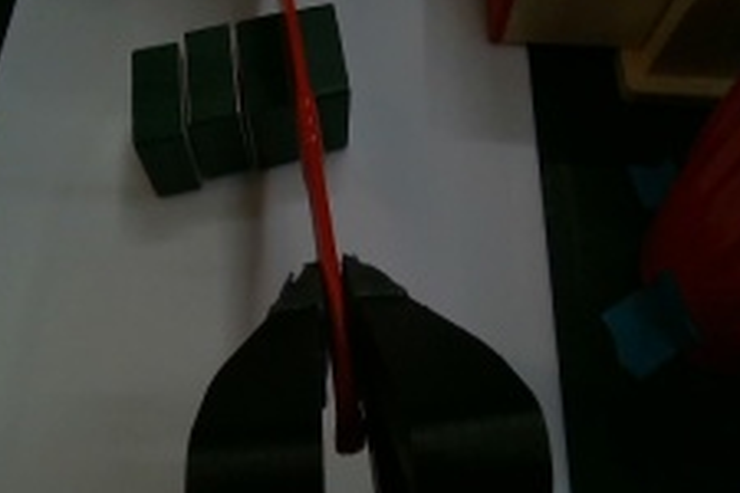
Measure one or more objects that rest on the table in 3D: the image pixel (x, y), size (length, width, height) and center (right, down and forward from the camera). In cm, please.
dark green block: [162, 146]; [3.7, 2.1, 3.9]; [-9.0, -4.2, 22.3] cm
dark green block: [215, 123]; [3.7, 2.3, 3.8]; [-6.9, -5.0, 22.9] cm

